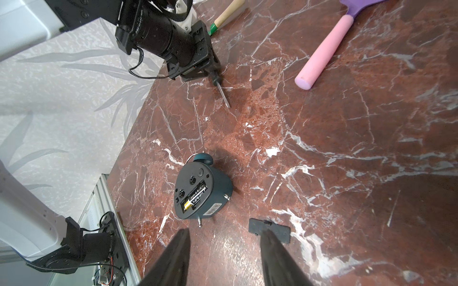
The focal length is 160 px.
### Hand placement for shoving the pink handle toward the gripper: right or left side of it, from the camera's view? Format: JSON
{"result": "right"}

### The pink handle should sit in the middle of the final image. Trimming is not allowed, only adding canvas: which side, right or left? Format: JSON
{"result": "right"}

